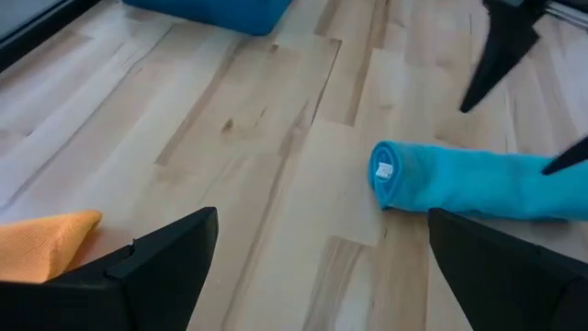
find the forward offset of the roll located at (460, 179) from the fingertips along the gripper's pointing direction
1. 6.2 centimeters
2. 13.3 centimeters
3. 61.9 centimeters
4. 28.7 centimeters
2
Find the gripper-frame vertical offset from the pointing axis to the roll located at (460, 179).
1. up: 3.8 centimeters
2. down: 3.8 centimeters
2
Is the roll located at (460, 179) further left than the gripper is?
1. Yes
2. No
2
